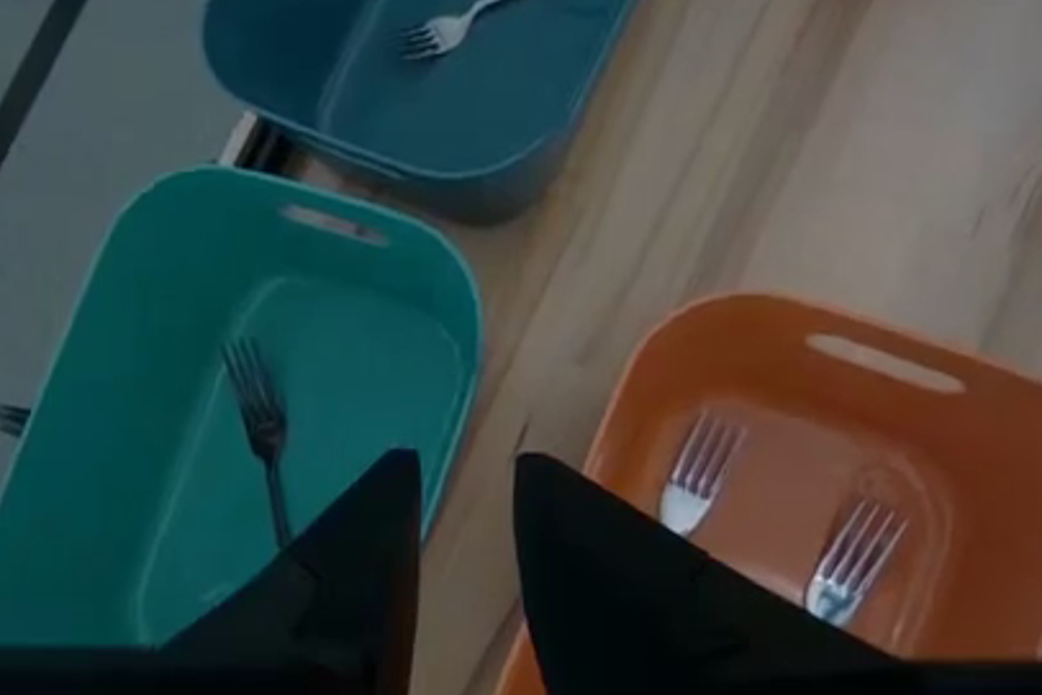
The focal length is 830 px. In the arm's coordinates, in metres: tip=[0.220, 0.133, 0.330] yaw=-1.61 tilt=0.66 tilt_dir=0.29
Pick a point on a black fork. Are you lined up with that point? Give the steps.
Black fork: at (260, 421)
Spot straight below the gripper: (592, 560)
Gap right in the picture ≈ -0.180 m
Gap up in the picture ≈ 0.080 m
Picture right, in the arm's axes = (cos(yaw), sin(yaw)) = (cos(-1.61), sin(-1.61)) = (-0.039, -0.999)
Picture up, in the arm's axes = (-sin(yaw), cos(yaw)) = (0.999, -0.039)
Move = gap right · picture right + gap up · picture up = -0.180 · (-0.039, -0.999) + 0.080 · (0.999, -0.039) = (0.087, 0.177) m
Target = tip + move = (0.220, 0.133) + (0.087, 0.177) = (0.307, 0.310) m
Length of the move = √(0.087² + 0.177²) = 0.197 m
Lined up (within 0.02 m)? 0.197 ≥ 0.02, so no
